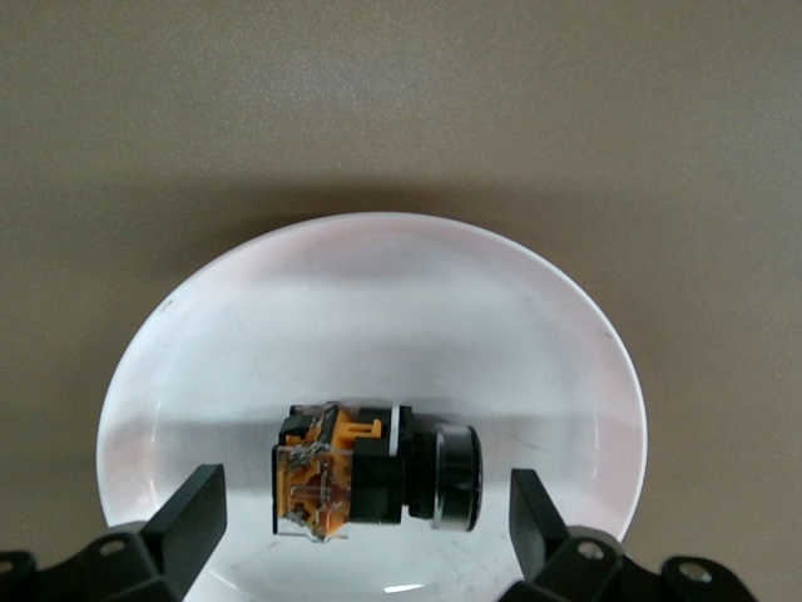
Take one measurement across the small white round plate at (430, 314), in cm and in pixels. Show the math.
Actual size ~ 17.5 cm
Edge pixels: (104, 407), (643, 407)
Size in pixels = 643 - 104 = 539 px
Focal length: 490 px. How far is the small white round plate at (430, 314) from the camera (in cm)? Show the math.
Depth = focal length * actual size / size in pixels = 490 * 17.5 / 539 = 15.9 cm
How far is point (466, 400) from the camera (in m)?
0.177
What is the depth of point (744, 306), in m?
0.177
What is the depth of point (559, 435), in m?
0.181
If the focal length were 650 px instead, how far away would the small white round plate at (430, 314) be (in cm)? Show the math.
Depth = focal length * actual size / size in pixels = 650 * 17.5 / 539 = 21.1 cm
